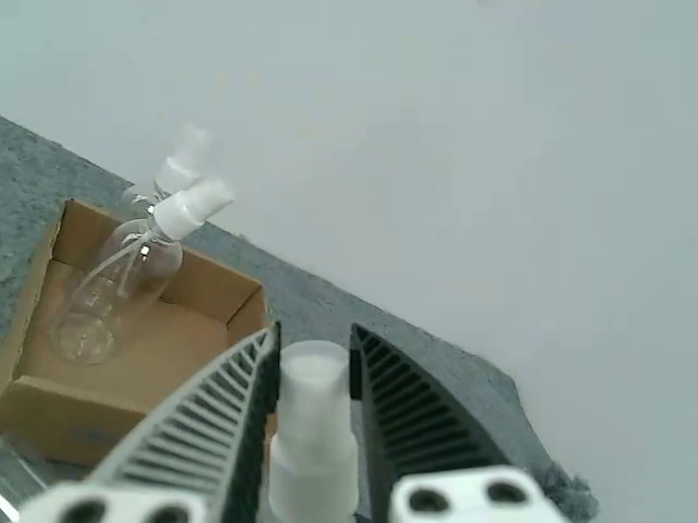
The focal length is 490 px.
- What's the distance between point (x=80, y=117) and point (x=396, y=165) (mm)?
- 307 millimetres
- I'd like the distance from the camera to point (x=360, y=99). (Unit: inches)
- 19.1 inches
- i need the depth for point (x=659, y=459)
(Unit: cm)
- 61.7 centimetres
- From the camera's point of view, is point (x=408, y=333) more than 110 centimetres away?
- No
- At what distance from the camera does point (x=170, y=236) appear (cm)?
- 26.1 centimetres
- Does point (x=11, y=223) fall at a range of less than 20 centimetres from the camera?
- No
